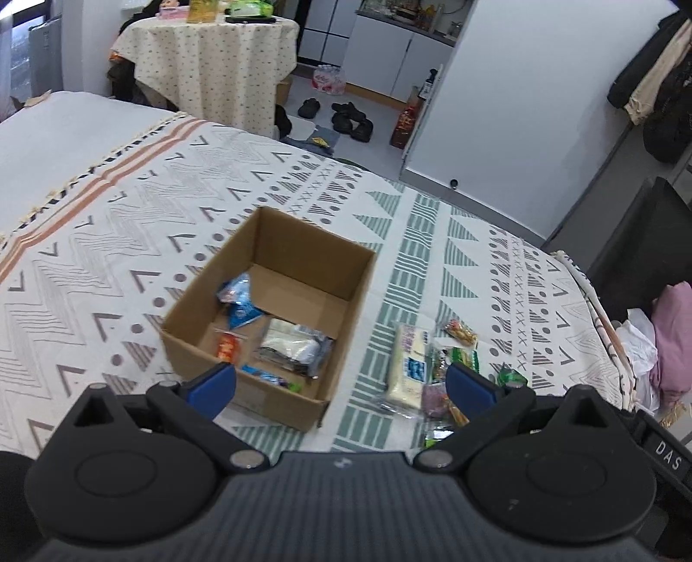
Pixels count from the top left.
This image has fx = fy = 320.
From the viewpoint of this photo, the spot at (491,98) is 118 centimetres away.
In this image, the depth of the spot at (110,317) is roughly 32 centimetres.
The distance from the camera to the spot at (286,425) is 28 centimetres.
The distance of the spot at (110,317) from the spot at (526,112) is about 166 centimetres.
